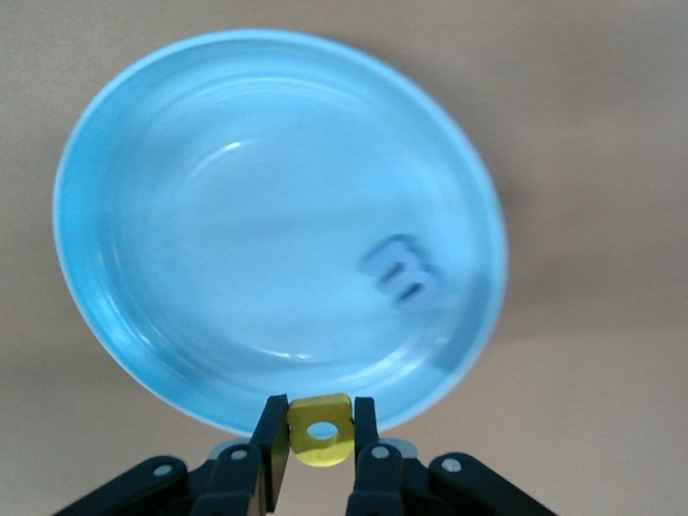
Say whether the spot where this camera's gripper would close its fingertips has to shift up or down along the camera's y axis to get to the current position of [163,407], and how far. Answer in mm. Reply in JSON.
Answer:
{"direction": "down", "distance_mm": 29}

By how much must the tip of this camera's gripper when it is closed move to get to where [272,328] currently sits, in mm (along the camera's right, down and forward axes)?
(-29, -27, 56)

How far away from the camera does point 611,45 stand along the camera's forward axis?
0.517ft

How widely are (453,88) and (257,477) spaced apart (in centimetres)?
15.6

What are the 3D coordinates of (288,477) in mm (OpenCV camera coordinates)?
(-40, 145, 279)

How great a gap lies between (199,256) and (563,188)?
0.172m

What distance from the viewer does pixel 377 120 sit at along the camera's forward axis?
6.64 inches

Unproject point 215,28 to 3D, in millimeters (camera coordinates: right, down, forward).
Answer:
(-53, -94, 166)

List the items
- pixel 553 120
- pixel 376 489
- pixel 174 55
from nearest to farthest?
pixel 376 489
pixel 174 55
pixel 553 120

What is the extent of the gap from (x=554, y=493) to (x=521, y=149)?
224mm

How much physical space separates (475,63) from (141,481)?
17.9 cm

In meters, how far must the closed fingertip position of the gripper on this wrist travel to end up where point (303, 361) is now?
0.065

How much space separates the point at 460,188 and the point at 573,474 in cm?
20.7

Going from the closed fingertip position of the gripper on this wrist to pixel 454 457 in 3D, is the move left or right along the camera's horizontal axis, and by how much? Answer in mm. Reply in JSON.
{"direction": "right", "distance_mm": 39}

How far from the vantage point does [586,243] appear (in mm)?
192

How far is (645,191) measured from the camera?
0.180m

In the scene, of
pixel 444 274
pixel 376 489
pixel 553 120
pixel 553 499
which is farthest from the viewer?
pixel 553 499

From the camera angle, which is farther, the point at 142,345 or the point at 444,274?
the point at 142,345

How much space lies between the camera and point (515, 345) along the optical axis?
0.220 m

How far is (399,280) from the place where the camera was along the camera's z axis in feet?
0.649

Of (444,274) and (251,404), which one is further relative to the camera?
(251,404)

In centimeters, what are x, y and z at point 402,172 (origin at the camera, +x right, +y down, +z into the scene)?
(2.4, -3.9, 17.9)

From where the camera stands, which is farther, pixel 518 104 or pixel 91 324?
pixel 91 324

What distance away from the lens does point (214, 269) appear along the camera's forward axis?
0.682 ft

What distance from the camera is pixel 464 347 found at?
0.195m

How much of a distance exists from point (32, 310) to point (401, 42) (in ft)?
0.794

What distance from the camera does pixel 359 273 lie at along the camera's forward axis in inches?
7.99
